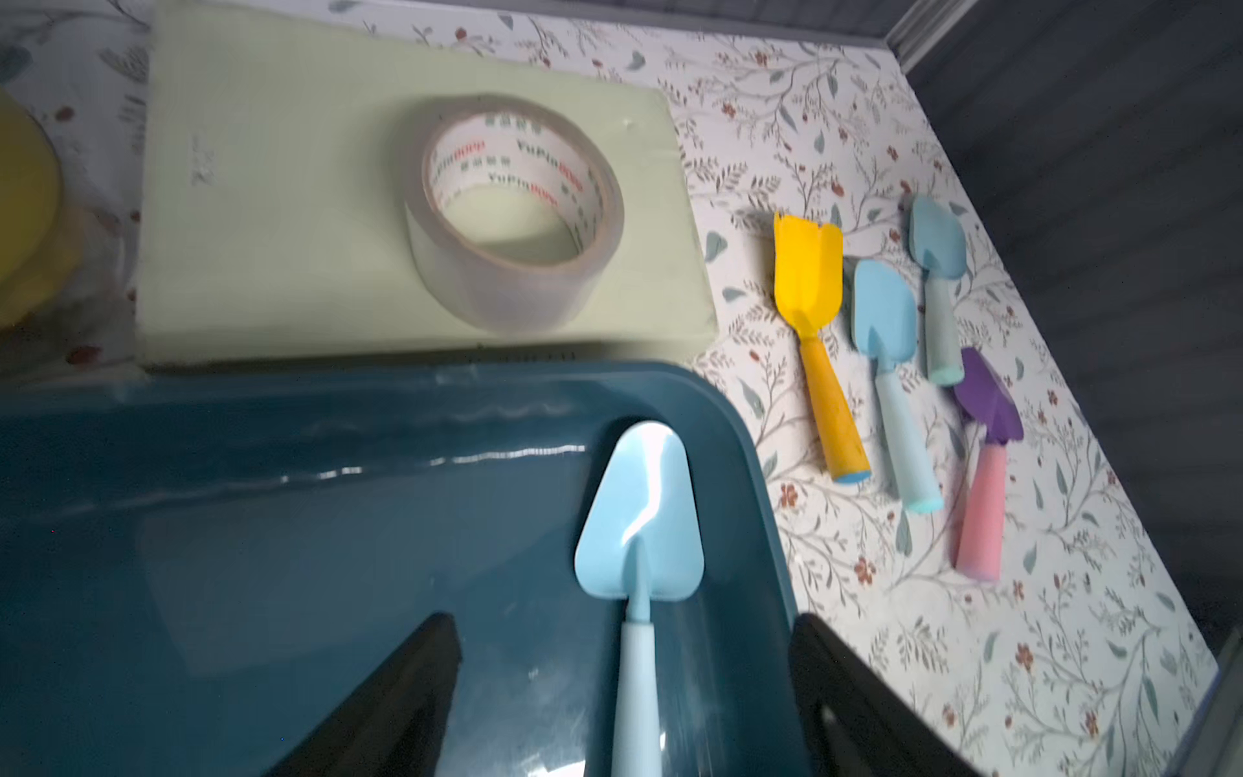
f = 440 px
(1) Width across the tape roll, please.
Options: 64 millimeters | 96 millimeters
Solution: 96 millimeters
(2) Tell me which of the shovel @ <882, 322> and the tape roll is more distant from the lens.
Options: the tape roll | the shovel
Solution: the shovel
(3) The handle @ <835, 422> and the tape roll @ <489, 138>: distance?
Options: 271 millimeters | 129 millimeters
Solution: 271 millimeters
